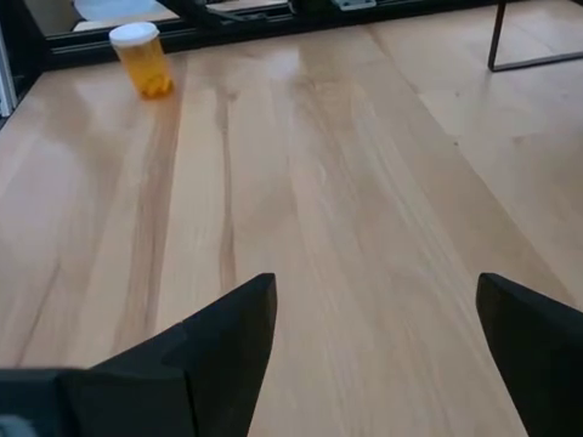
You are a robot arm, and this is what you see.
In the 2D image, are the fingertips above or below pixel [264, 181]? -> below
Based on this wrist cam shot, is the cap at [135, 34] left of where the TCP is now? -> yes
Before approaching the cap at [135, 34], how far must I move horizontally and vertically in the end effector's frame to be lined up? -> 0.210 meters left and 0.093 meters up
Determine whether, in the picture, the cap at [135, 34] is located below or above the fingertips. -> above
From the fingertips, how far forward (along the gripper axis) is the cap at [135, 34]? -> 0.325 meters
